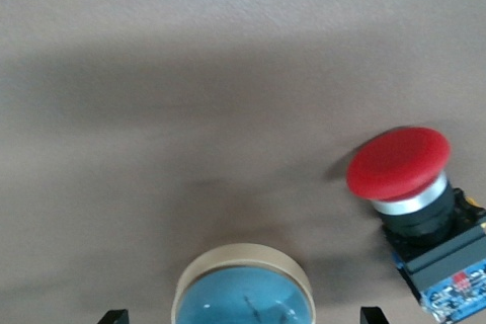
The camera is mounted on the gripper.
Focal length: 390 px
Not the length, the width: how wide is the red pushbutton in m? Tell me briefly.

Measured across, the red pushbutton comes to 0.035 meters.

What distance separates the red pushbutton from the camera in m? Tell me briefly.

The z-distance from the camera to the red pushbutton is 0.136 meters.

